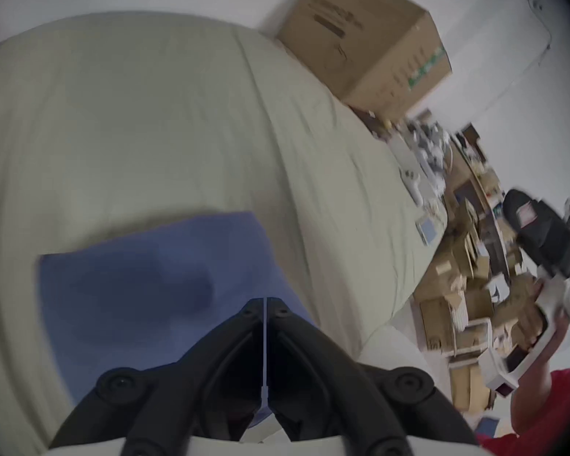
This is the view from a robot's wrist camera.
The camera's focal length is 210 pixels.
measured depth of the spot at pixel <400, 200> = 52.4 cm.
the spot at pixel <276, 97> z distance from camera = 40.0 cm.
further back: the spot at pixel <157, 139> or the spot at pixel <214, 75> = The spot at pixel <214, 75>.
